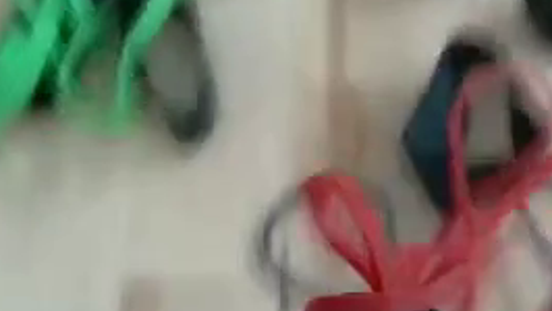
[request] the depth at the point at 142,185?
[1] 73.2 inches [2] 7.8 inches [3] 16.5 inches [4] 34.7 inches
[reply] 2
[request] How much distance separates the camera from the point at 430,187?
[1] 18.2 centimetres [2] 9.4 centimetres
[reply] 1
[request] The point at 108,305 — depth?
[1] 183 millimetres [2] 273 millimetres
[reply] 1
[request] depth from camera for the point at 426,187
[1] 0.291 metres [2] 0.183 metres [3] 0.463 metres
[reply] 2
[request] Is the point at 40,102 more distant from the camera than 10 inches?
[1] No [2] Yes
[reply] 1
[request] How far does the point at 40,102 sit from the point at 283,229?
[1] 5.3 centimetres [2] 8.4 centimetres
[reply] 2
